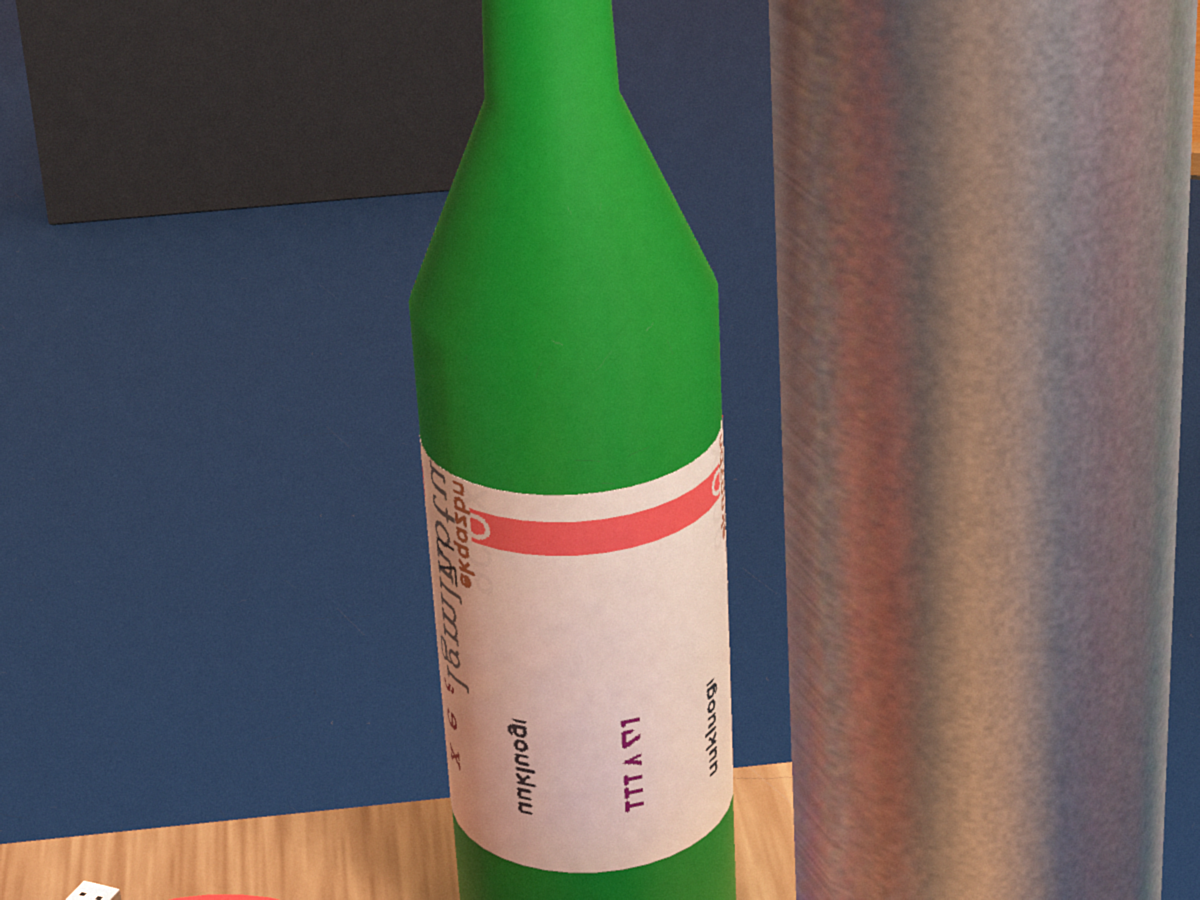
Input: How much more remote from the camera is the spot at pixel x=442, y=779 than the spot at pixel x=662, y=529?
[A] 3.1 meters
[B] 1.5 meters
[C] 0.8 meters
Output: B
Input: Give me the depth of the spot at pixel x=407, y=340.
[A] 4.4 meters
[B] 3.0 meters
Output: B
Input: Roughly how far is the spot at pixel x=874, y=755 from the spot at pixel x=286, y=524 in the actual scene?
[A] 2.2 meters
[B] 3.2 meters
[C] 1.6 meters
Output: A
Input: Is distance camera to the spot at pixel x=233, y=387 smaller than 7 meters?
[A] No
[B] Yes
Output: B
